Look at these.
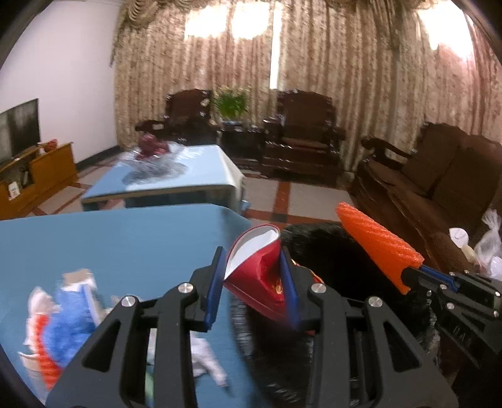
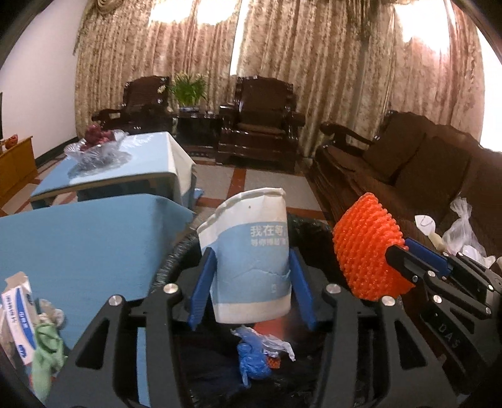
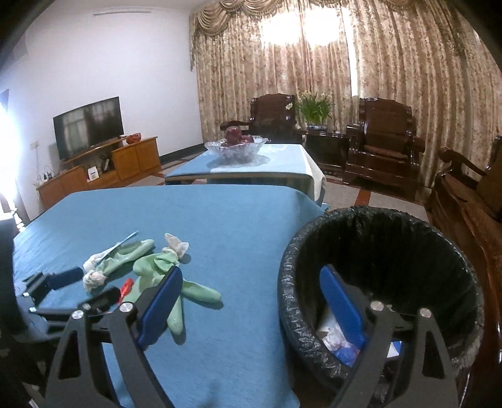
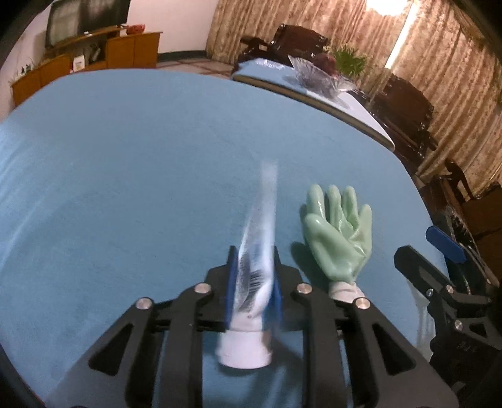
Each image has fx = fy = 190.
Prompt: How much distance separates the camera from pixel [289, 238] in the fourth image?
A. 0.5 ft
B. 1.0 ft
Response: A. 0.5 ft

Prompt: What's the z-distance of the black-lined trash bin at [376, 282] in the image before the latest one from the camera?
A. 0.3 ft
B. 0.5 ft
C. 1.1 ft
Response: C. 1.1 ft

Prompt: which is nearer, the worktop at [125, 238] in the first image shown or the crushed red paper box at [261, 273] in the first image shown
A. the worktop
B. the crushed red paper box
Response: B. the crushed red paper box

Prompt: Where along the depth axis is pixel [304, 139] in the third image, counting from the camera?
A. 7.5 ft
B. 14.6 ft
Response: A. 7.5 ft

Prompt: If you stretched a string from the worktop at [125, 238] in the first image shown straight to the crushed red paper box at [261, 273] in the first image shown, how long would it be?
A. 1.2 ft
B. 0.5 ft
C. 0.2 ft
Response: A. 1.2 ft

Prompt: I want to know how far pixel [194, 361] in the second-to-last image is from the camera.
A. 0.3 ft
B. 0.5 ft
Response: B. 0.5 ft

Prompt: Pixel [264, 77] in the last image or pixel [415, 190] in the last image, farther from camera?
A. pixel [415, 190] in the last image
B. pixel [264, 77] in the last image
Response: B. pixel [264, 77] in the last image

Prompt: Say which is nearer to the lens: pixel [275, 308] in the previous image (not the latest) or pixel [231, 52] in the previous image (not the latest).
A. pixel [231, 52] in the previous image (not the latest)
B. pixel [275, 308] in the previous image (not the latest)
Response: B. pixel [275, 308] in the previous image (not the latest)

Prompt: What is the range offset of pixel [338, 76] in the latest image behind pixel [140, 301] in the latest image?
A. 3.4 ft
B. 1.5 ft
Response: B. 1.5 ft

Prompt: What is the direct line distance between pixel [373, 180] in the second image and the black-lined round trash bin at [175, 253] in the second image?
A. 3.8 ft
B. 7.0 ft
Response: A. 3.8 ft

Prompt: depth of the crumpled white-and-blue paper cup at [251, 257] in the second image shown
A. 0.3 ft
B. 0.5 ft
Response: A. 0.3 ft

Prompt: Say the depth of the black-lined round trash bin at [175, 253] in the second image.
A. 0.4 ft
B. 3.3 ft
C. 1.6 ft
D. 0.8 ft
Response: D. 0.8 ft

